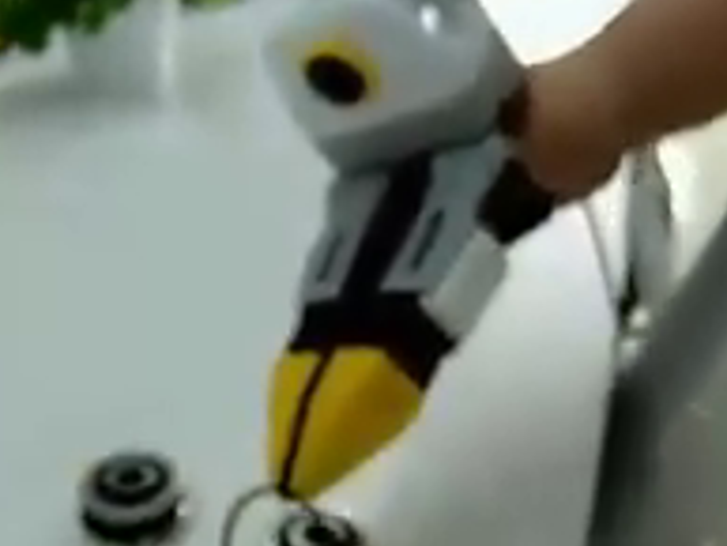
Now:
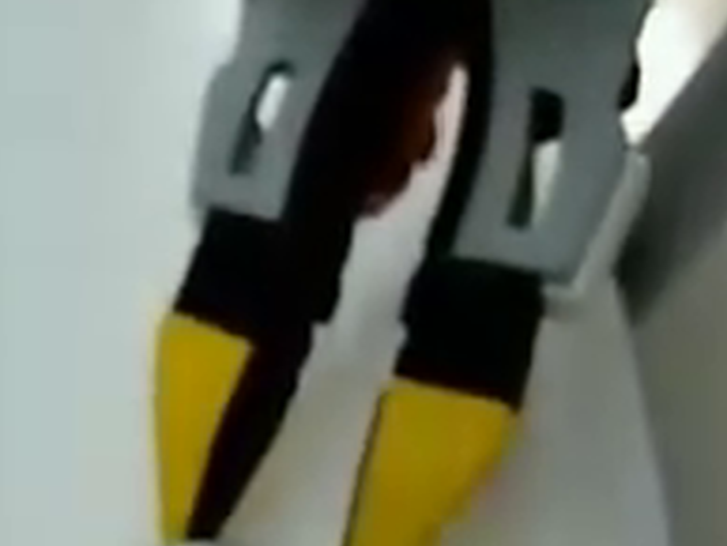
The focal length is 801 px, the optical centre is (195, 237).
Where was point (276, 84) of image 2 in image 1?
moved
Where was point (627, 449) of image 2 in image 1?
[574, 504]
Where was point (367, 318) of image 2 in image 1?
[441, 428]
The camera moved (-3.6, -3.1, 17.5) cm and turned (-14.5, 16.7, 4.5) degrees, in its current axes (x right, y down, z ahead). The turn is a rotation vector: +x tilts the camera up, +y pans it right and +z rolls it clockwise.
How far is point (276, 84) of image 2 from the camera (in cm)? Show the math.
In image 1: it moved, so can't triangulate
Estimated depth ≈ 16.7 cm
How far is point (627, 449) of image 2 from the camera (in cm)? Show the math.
In image 1: (574, 504)
Lens distortion: too large to triangulate
Estimated depth ≈ 17.0 cm
